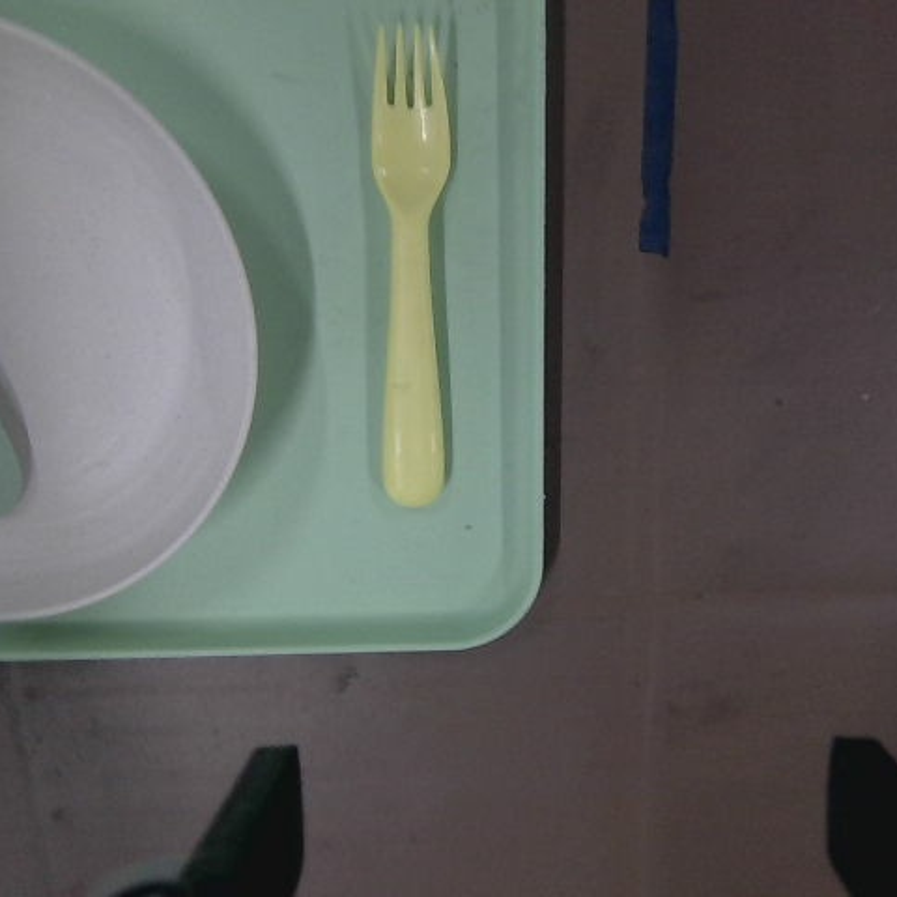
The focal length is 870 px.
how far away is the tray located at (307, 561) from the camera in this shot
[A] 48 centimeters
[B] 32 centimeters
B
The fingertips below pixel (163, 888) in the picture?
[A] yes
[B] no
B
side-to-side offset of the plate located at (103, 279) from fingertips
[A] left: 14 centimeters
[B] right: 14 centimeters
A
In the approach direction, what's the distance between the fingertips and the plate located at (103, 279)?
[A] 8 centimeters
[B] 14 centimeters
B
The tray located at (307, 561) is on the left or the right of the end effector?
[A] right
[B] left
B
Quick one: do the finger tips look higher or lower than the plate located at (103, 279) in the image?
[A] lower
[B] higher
A
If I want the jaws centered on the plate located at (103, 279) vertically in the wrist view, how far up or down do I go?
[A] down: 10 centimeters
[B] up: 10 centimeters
B
